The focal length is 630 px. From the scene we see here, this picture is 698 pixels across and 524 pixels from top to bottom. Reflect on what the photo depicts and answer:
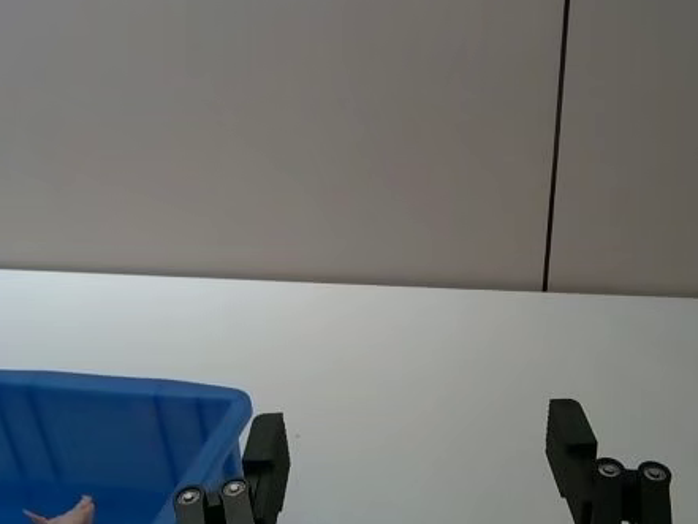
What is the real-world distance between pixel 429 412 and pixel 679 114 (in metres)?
0.309

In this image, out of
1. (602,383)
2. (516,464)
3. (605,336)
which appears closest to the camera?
(516,464)

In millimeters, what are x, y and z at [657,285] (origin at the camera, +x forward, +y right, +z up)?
(542, 279, -21)

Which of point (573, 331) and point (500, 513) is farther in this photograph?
point (573, 331)

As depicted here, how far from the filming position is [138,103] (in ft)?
1.885

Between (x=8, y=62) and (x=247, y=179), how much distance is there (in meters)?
0.235

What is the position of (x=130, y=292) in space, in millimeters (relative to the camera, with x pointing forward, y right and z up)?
(609, -206, -29)

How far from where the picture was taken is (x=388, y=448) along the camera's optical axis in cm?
38.7

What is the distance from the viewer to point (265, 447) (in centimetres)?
16.0

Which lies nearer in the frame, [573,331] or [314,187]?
[573,331]

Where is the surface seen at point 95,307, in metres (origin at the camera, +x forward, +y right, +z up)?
(0.582, -0.228, -0.042)

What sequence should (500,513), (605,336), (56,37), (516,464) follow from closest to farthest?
(500,513) < (516,464) < (605,336) < (56,37)

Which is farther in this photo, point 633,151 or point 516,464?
point 633,151

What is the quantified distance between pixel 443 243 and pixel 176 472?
314mm

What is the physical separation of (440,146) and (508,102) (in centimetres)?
6.8

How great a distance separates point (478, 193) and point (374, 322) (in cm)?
14.5

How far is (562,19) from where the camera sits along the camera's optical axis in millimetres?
470

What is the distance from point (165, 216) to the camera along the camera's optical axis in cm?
61.9

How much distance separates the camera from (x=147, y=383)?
0.340 meters

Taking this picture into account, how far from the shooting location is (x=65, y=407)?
35.0cm

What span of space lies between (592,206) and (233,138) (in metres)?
0.324

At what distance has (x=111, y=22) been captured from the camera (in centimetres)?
54.9

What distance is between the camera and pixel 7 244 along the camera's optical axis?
0.668 meters
